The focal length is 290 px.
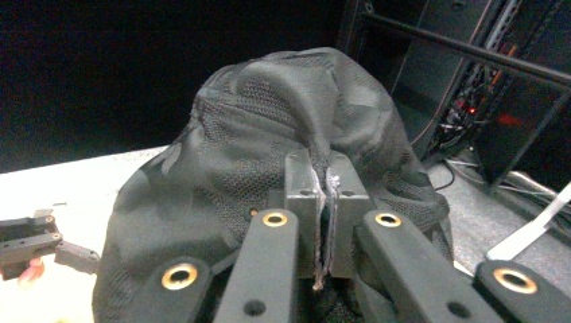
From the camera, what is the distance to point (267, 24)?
110.7 centimetres

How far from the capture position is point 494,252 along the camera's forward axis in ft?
4.186

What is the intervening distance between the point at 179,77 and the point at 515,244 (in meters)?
1.609

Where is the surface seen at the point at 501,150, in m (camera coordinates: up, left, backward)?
(0.062, -1.111, -1.481)

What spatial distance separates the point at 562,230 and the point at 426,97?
0.999 metres

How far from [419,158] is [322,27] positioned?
2.759 ft

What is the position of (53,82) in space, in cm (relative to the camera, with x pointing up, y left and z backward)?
(23.2, 67.3, -84.4)

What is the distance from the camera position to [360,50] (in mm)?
1394

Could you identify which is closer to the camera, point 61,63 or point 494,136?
point 61,63

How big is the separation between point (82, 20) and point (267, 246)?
3.288 ft

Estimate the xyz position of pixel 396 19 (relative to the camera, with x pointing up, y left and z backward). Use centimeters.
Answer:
(62.9, -49.5, -127.9)

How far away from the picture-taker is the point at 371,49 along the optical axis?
1.412m

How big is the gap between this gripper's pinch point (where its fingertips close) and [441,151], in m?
1.873

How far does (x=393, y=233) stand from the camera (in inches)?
2.71

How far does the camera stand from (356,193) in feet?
0.275

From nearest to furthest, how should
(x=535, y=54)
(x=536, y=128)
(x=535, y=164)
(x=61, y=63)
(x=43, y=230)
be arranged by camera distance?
(x=43, y=230) < (x=61, y=63) < (x=536, y=128) < (x=535, y=54) < (x=535, y=164)

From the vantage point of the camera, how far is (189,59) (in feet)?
3.348

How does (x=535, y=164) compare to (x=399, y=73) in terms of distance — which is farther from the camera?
(x=535, y=164)

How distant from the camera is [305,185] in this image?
0.088 metres

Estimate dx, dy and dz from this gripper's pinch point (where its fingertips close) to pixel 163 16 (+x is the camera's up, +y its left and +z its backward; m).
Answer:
(0.458, 0.381, -0.784)

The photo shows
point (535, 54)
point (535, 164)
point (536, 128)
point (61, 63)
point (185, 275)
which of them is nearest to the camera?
point (185, 275)

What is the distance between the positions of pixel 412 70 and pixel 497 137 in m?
0.653

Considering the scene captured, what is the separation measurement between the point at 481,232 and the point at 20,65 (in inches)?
73.38

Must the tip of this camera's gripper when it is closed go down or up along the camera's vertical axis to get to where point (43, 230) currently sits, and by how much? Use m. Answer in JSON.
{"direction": "down", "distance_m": 0.054}

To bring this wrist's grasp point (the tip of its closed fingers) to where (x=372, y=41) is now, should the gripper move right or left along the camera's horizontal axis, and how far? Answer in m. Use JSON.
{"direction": "right", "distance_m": 0.410}

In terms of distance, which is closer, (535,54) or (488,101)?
(535,54)

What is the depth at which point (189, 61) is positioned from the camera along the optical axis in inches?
40.33
